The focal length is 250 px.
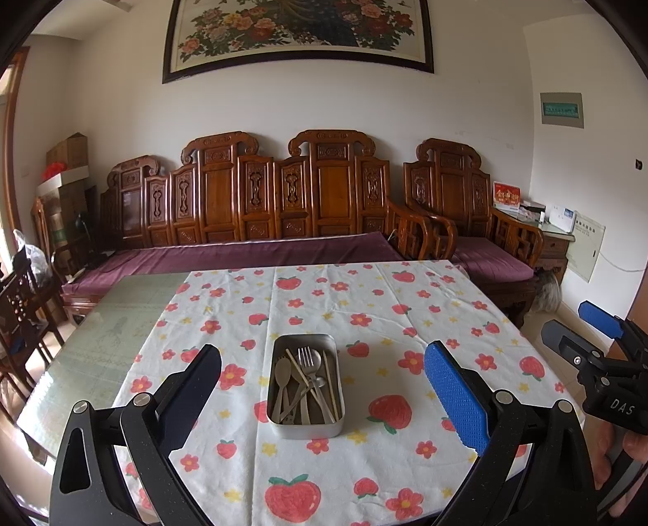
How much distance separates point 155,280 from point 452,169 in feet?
5.875

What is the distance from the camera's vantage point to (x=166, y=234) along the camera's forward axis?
4.745 ft

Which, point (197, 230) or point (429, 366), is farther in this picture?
point (197, 230)

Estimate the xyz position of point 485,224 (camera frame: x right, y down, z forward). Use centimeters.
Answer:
(116.1, -29.1, 155.0)

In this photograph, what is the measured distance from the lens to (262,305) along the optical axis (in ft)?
2.257

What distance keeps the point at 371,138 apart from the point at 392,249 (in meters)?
0.732

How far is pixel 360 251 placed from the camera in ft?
4.244

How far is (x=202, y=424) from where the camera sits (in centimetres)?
34.2

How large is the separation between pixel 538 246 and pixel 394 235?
35.21 inches

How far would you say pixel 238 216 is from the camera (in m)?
1.464

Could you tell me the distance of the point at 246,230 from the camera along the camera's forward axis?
1493 millimetres

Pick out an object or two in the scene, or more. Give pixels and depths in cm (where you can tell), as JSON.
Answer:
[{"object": "metal tin", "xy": [306, 428], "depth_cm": 31.7}, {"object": "side cabinet", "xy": [550, 241]}, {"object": "glass-topped table", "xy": [93, 336]}, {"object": "metal fork", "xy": [309, 363], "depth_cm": 45.4}, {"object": "strawberry tablecloth", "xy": [390, 315], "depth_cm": 64.3}]

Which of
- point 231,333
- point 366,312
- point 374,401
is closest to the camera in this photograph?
point 374,401

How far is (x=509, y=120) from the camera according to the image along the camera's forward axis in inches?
53.63

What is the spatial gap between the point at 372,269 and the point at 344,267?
10.0 centimetres

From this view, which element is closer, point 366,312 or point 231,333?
point 231,333

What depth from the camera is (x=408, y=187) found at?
1502mm

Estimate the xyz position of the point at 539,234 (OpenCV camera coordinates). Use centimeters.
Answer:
(121.7, -18.1, 104.4)
